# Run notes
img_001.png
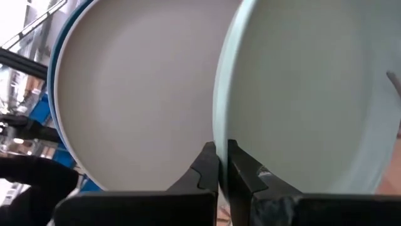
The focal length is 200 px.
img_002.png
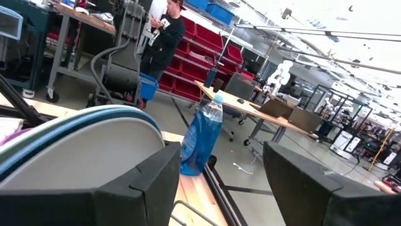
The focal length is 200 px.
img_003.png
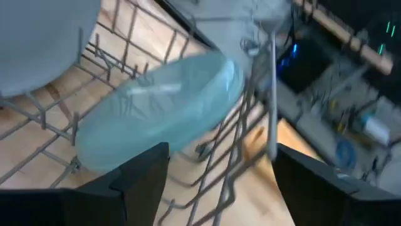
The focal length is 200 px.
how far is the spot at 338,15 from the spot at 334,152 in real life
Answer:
137.5 cm.
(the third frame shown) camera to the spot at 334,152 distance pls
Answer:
202.6 cm.
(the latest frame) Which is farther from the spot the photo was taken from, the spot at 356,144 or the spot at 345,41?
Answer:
The spot at 356,144.
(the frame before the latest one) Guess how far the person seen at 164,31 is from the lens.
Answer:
251.5 cm.
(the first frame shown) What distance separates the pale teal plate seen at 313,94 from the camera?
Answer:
14.8 cm.
